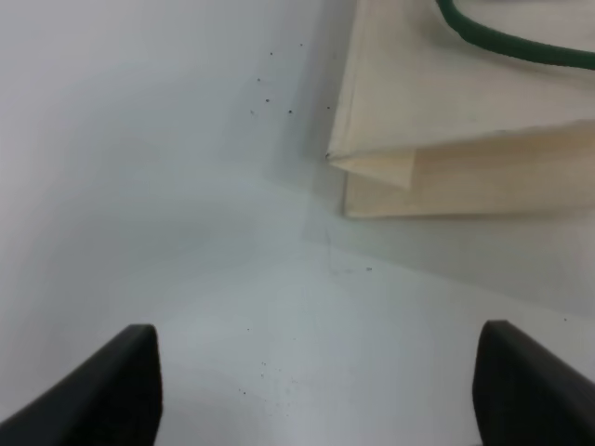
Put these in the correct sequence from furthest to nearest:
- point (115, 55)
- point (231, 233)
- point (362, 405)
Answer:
point (115, 55), point (231, 233), point (362, 405)

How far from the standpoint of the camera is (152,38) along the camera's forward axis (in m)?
0.559

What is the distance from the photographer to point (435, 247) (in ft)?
1.368

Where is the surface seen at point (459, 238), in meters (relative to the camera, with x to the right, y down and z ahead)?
(0.121, 0.014, 0.420)

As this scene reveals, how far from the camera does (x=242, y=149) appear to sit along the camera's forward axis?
0.476m

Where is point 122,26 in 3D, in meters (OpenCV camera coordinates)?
(-0.175, -0.193, 0.571)

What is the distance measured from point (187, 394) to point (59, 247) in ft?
0.512

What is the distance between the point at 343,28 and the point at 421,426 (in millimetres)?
378

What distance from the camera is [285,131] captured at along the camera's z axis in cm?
48.5

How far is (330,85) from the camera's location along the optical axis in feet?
1.688

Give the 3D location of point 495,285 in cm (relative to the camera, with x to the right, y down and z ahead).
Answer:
(13.9, 4.6, 39.8)

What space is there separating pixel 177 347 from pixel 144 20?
353 mm

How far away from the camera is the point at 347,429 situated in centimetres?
34.9

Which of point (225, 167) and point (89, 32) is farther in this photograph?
point (89, 32)

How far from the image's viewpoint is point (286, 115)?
0.496 metres

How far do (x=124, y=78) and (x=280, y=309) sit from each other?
27.9 centimetres

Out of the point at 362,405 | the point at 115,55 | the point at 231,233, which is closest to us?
the point at 362,405

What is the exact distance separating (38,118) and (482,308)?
1.324ft

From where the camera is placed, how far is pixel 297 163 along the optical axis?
46.5cm

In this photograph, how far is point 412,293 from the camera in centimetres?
39.8

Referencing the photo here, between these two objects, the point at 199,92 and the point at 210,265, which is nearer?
the point at 210,265

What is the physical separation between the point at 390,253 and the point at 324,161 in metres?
0.100

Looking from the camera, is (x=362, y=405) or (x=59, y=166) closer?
(x=362, y=405)
